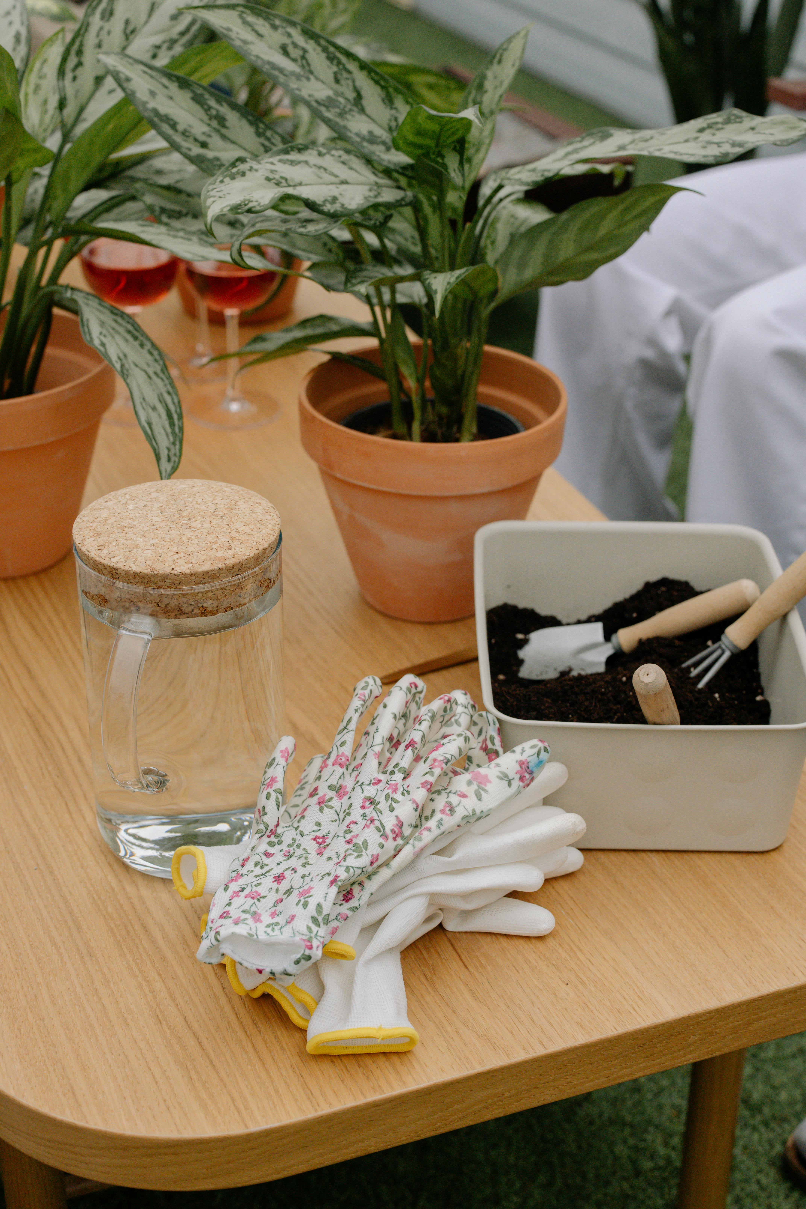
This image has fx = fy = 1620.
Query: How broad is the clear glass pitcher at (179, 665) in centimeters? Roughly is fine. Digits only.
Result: 11
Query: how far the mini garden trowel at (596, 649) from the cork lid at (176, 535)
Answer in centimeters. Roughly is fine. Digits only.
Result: 28
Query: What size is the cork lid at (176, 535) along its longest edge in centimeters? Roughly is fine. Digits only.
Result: 11
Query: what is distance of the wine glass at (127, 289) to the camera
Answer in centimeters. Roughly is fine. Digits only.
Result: 133
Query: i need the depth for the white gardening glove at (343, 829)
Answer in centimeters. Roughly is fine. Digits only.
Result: 85
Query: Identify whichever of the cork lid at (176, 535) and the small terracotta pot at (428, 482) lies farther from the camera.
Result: small terracotta pot
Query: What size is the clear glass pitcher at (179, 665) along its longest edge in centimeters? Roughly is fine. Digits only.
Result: 21
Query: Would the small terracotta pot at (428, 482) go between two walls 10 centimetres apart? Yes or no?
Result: no
